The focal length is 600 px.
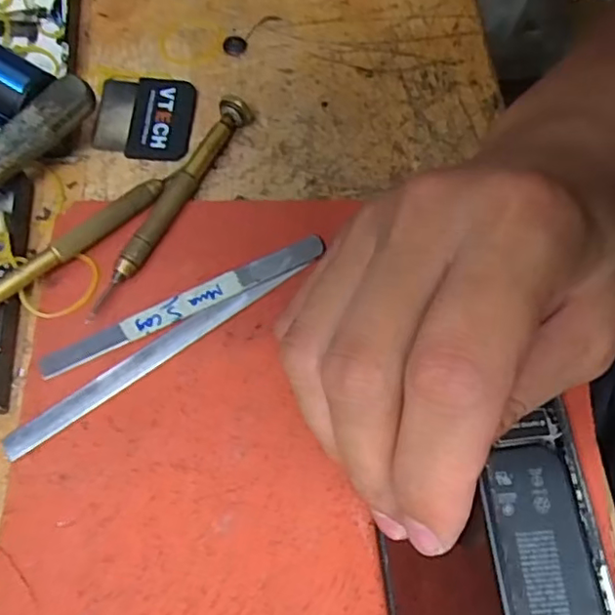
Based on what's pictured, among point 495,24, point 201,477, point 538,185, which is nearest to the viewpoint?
point 538,185

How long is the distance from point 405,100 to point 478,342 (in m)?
0.174

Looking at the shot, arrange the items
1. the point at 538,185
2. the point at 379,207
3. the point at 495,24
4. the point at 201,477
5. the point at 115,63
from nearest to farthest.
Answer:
the point at 538,185, the point at 379,207, the point at 201,477, the point at 115,63, the point at 495,24

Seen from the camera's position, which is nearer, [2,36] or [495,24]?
[2,36]

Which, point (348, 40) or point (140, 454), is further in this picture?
point (348, 40)

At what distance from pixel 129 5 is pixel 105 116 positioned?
0.067m

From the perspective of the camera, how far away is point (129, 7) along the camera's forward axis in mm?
287

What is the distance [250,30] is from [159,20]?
0.143 feet

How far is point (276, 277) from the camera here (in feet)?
0.753

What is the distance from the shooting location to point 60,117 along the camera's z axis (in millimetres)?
224

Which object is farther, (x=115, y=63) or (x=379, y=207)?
(x=115, y=63)

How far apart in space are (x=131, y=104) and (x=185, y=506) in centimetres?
17.0

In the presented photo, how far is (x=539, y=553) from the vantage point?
0.191 m

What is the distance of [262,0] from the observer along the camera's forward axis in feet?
0.944

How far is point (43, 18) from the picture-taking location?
0.278m

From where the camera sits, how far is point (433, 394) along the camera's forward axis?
0.415 feet

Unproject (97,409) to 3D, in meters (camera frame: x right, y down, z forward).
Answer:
(-0.075, 0.037, 0.214)

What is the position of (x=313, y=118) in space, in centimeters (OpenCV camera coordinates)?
(0.3, -8.4, 26.4)

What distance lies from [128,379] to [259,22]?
178mm

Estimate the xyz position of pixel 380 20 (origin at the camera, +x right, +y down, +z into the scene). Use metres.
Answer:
(0.035, -0.137, 0.284)

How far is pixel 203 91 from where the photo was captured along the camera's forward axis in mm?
269

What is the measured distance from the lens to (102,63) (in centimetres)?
27.3

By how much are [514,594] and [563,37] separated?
489mm
